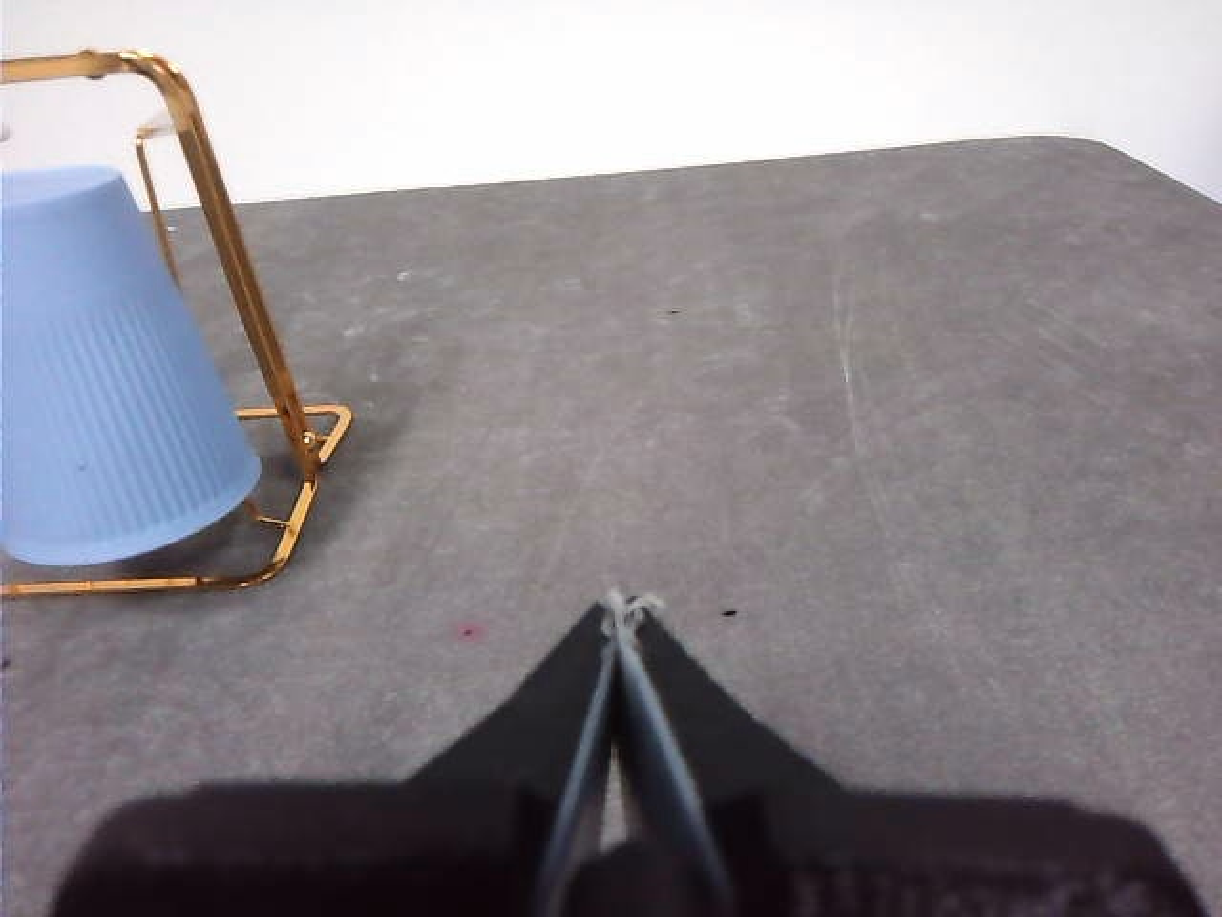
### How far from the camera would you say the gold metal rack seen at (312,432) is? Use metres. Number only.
0.378

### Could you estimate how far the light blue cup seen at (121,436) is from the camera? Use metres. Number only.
0.261

